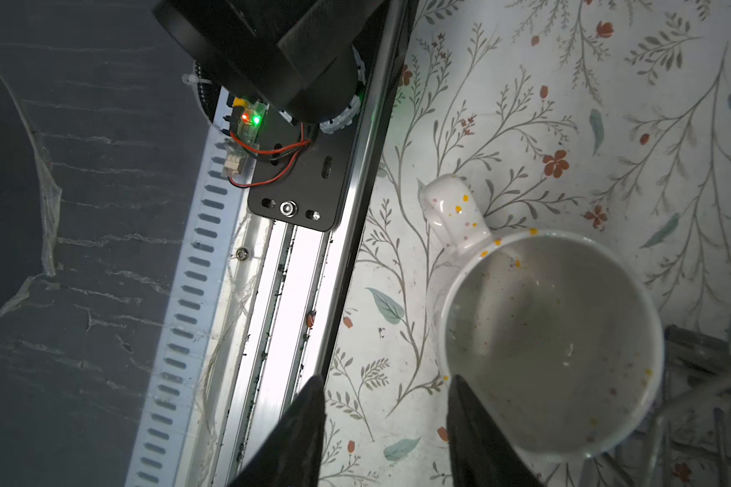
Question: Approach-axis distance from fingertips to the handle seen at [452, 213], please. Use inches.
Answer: 2.1

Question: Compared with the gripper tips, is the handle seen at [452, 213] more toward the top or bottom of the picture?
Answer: top

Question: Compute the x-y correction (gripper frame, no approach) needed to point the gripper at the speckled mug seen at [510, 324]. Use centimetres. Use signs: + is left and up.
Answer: [-9.0, -5.8]

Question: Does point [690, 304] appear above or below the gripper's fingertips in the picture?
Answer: above

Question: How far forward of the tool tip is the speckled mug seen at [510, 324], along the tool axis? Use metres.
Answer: 0.087

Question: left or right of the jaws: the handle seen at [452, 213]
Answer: right

